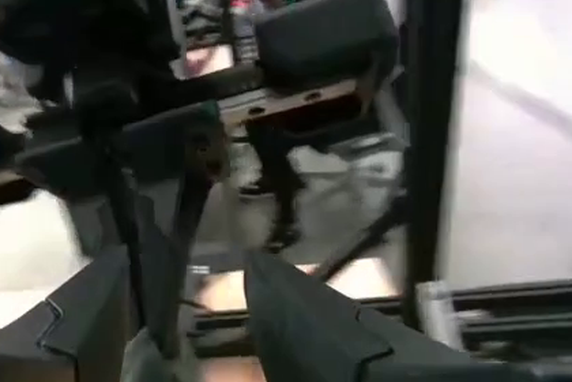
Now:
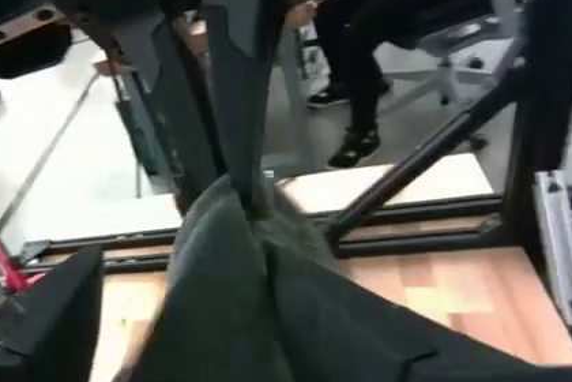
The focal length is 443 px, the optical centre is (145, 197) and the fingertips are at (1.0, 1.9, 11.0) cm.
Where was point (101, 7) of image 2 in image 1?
[62, 188]
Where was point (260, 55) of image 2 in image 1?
[181, 226]
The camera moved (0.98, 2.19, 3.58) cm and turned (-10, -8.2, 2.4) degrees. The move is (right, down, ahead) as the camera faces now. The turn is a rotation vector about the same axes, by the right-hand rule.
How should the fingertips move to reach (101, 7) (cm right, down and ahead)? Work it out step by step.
In image 1: (62, 188)
Lens distortion: small
With the camera's turn undone = (62, 188) rotated by (10, 8.2, -2.4) degrees = (124, 112)
Disparity in y = 112 - 7 = 105 px
Pixels from centre = 112 - 197 = -85 px
Depth = (focal length × move down - pixels from centre × move ahead) / disparity = (443 × 2.19 - (-85) × 3.58) / 105 = (970.17 - (-304.3)) / 105 = 1274.47 / 105 = 12.1 cm
Right of the camera = (x - centre x) × depth / focal length = (101 - 145) × 12.1 / 443 = -1.2 cm
Down from the camera = (y - centre y) × depth / focal length = (7 - 197) × 12.1 / 443 = -5.2 cm
From the fingertips = (right, down, depth) - fingertips = (-1.2, -5.2, 12.1) - (1.0, 1.9, 11.0) = (-2.2, -7.1, 1.1) cm
Would closing now pinch that exact spot? no
